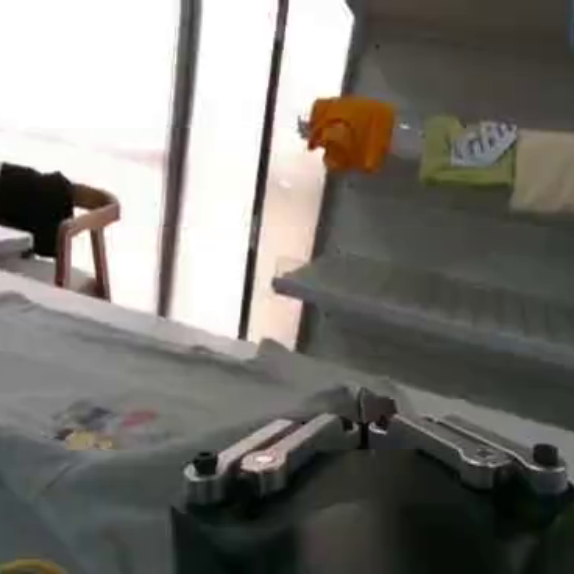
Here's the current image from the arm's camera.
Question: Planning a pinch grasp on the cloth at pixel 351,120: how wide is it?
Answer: 17.6cm

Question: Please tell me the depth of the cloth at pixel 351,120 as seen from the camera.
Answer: 110.1cm

